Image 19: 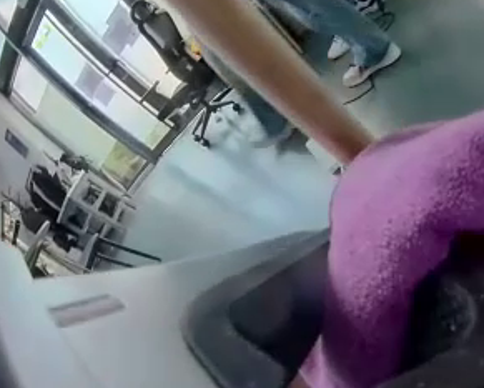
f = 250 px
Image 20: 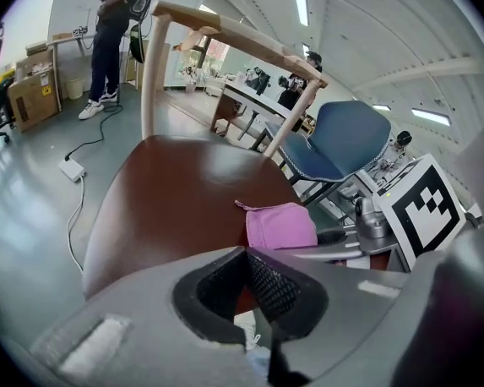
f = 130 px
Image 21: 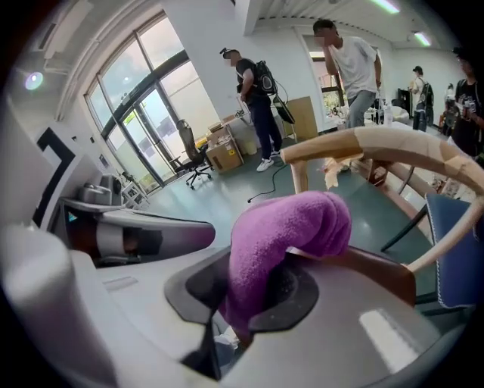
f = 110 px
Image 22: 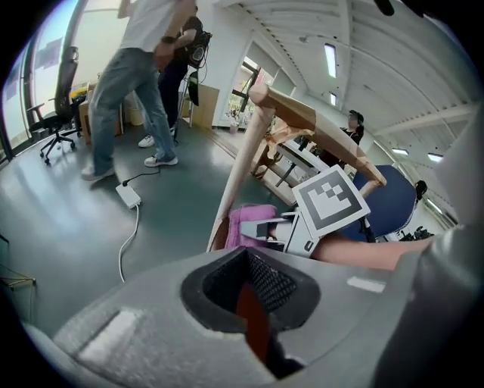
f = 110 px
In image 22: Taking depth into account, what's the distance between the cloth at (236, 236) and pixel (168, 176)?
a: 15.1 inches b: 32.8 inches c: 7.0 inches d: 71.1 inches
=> b: 32.8 inches
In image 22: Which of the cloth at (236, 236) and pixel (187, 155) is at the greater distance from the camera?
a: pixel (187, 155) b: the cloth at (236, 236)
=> a: pixel (187, 155)
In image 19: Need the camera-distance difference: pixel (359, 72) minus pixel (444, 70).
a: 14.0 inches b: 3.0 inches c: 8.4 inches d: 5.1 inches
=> a: 14.0 inches
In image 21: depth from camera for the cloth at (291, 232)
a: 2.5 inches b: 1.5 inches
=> a: 2.5 inches
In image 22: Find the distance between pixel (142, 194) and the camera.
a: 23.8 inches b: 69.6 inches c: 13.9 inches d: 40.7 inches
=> a: 23.8 inches
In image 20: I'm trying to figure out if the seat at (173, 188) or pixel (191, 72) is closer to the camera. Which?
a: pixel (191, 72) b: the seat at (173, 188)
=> b: the seat at (173, 188)
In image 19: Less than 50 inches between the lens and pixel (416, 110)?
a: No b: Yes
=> b: Yes
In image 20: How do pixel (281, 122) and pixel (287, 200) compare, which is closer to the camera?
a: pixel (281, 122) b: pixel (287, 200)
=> b: pixel (287, 200)
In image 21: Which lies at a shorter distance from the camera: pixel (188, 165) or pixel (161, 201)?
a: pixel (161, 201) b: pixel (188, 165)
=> b: pixel (188, 165)
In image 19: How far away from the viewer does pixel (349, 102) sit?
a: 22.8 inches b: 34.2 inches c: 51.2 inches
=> b: 34.2 inches
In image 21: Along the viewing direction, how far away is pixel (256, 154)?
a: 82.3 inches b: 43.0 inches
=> a: 82.3 inches
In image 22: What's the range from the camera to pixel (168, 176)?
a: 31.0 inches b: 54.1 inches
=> a: 31.0 inches
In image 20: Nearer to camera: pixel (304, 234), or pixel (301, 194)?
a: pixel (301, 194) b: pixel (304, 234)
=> b: pixel (304, 234)
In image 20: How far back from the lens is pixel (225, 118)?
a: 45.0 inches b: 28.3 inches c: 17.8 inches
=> a: 45.0 inches
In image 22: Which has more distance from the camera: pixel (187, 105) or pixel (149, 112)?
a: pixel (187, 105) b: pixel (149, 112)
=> a: pixel (187, 105)
